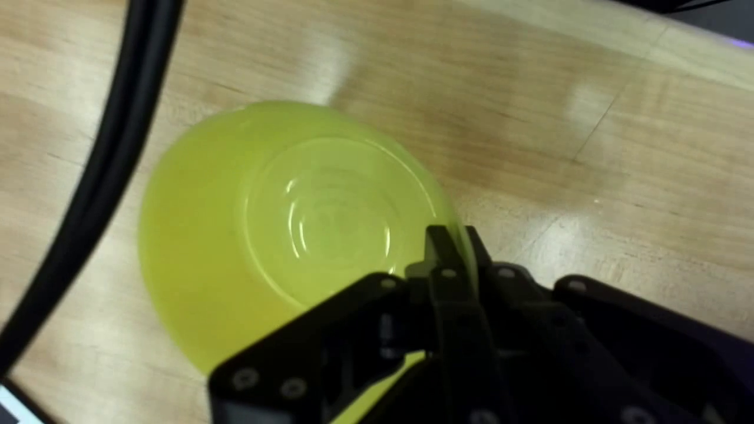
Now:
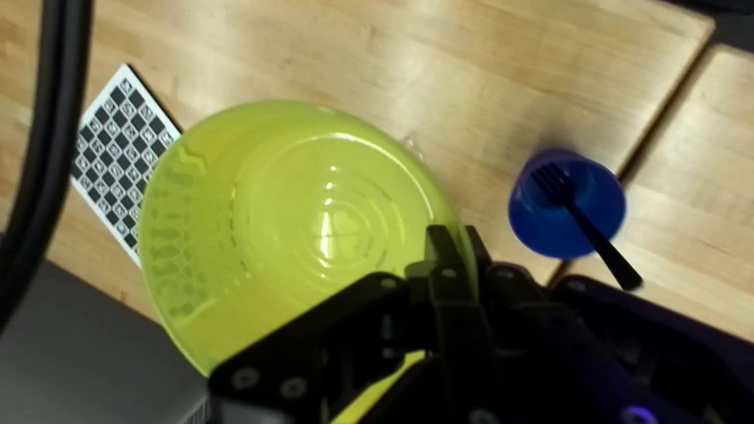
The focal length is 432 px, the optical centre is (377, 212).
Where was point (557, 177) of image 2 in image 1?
out of view
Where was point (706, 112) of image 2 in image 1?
out of view
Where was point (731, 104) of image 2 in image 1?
out of view
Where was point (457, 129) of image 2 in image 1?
hidden
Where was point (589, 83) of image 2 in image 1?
out of view
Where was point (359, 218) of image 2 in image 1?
moved
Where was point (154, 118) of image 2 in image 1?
out of view
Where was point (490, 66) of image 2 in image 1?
[635, 230]
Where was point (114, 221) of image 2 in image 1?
out of view
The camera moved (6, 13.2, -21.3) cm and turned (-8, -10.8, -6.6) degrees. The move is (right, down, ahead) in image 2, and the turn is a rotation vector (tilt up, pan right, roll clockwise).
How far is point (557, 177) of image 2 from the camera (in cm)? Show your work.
Same point in image 1: out of view, so can't triangulate
Depth ≈ 39.4 cm
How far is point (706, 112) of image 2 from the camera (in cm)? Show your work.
Same point in image 1: out of view, so can't triangulate
Depth ≈ 35.9 cm
